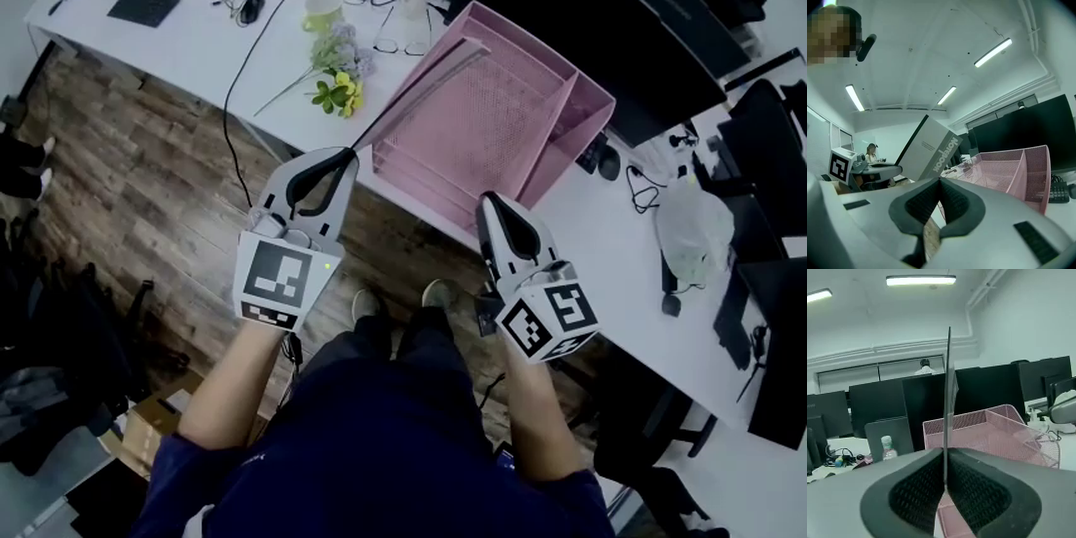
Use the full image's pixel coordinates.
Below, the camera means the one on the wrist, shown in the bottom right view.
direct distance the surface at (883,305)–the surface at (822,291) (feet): 5
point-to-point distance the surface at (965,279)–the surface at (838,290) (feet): 9
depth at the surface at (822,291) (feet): 5
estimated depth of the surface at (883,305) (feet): 9
